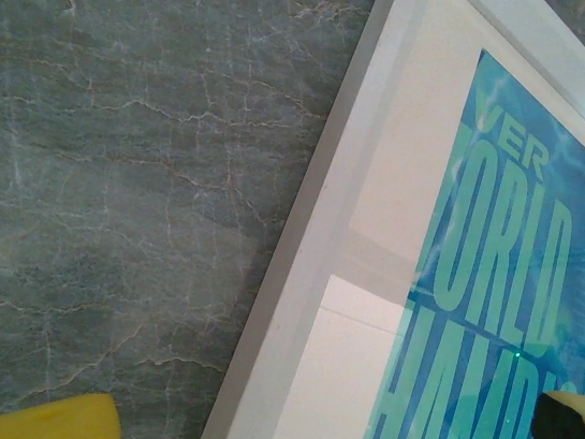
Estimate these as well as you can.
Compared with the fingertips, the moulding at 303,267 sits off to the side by 0.010 m left.
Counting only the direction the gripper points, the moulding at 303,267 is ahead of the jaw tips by 0.101 m.
